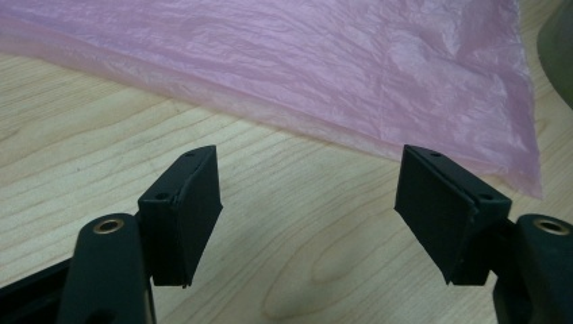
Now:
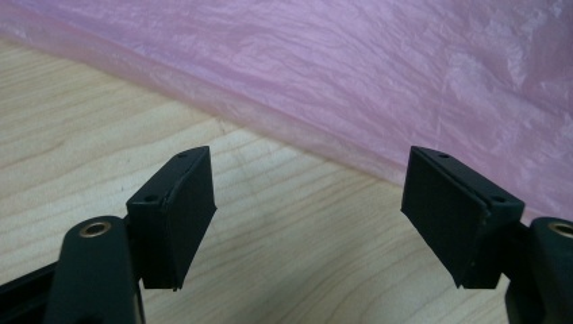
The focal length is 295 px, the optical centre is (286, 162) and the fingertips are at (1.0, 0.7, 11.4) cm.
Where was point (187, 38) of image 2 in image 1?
[141, 31]
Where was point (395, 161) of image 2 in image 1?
[341, 125]
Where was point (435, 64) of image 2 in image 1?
[377, 40]
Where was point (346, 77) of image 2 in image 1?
[293, 56]
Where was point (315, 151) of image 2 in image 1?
[266, 122]
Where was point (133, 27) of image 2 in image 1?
[87, 24]
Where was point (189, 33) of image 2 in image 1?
[143, 26]
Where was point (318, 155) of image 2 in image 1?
[269, 126]
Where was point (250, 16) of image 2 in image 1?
[202, 9]
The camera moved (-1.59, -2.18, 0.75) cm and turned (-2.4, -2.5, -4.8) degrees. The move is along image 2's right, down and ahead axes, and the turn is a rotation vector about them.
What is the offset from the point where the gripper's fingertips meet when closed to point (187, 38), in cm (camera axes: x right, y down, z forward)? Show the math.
Match in image 1: (141, 31)
Lens distortion: small
With the camera's turn undone = (141, 31) rotated by (2.4, 2.5, 4.8) degrees = (166, 7)
Disparity in y = 7 − 38 = -31 px
Pixels from centre = 7 − 162 = -155 px
Depth = (focal length × move down − pixels from centre × move ahead) / disparity = (295 × (-2.18) − (-155) × 0.75) / (-31) = (-643.1 − (-116.25)) / (-31) = -526.85 / (-31) = 17.0 cm
Right of the camera = (x − centre x) × depth / focal length = (187 − 286) × 17.0 / 295 = -5.7 cm
Down from the camera = (y − centre y) × depth / focal length = (38 − 162) × 17.0 / 295 = -7.1 cm
Offset = (right, down, depth) − fingertips = (-5.7, -7.1, 17.0) − (1.0, 0.7, 11.4) = (-6.7, -7.8, 5.6) cm
Would the fingertips close on that exact spot? no
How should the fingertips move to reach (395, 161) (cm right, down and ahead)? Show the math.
Match in image 1: (341, 125)
Lens distortion: small
With the camera's turn undone = (341, 125) rotated by (2.4, 2.5, 4.8) degrees = (358, 117)
Disparity in y = 117 − 161 = -44 px
Pixels from centre = 117 − 162 = -45 px
Depth = (focal length × move down − pixels from centre × move ahead) / disparity = (295 × (-2.18) − (-45) × 0.75) / (-44) = (-643.1 − (-33.75)) / (-44) = -609.35 / (-44) = 13.8 cm
Right of the camera = (x − centre x) × depth / focal length = (395 − 286) × 13.8 / 295 = 5.1 cm
Down from the camera = (y − centre y) × depth / focal length = (161 − 162) × 13.8 / 295 = 0.0 cm
Offset = (right, down, depth) − fingertips = (5.1, 0.0, 13.8) − (1.0, 0.7, 11.4) = (4.1, -0.7, 2.4) cm
Would the fingertips close on that exact spot? no
